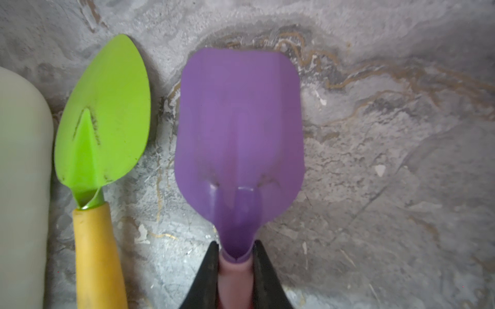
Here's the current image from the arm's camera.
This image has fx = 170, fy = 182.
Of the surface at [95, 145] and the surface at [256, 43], the surface at [256, 43] is lower.
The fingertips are 1.5 centimeters off the counter.
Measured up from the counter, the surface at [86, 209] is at 2.8 centimeters.
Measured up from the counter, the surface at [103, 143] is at 2.5 centimeters.
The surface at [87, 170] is 2.7 centimeters above the counter.
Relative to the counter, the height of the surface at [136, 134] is 2.1 centimeters.
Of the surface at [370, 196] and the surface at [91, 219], the surface at [370, 196] is lower.
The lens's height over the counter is 10.9 centimeters.
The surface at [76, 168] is 2.7 centimeters above the counter.
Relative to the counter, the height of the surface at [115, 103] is 2.1 centimeters.
